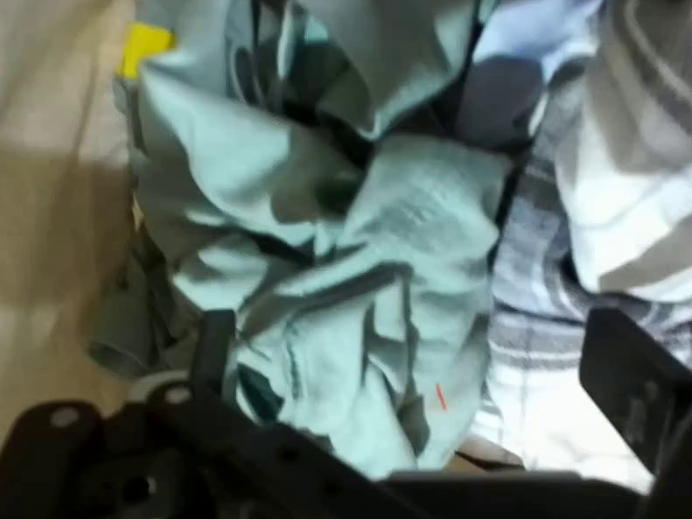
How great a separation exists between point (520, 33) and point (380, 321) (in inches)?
3.18

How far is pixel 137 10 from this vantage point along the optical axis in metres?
0.216

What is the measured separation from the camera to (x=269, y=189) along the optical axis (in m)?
0.179

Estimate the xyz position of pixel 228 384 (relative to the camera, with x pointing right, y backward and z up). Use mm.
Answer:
(-24, -131, -26)

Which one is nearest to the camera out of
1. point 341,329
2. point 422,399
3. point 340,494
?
point 340,494

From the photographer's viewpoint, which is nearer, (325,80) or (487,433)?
(325,80)

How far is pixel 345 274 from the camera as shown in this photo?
167 millimetres

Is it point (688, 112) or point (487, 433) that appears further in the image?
point (487, 433)

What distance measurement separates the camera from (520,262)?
0.611ft

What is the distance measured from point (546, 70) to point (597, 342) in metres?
0.068

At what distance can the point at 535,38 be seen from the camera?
0.163 m

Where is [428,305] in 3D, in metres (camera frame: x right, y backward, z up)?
(0.023, -0.184, -0.013)

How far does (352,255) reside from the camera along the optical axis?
16.5cm

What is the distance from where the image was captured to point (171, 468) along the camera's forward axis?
11.2cm

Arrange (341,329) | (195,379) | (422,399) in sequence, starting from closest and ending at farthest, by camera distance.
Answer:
(195,379) → (341,329) → (422,399)

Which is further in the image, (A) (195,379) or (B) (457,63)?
(B) (457,63)

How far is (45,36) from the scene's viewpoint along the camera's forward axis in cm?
17.1

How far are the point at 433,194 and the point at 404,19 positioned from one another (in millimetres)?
45

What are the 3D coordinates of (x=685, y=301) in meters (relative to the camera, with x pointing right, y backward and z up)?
(0.091, -0.182, -0.011)

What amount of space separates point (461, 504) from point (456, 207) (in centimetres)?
8.9

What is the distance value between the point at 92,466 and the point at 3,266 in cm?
10.7

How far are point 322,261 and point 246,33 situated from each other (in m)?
0.075

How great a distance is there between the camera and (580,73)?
15.7cm
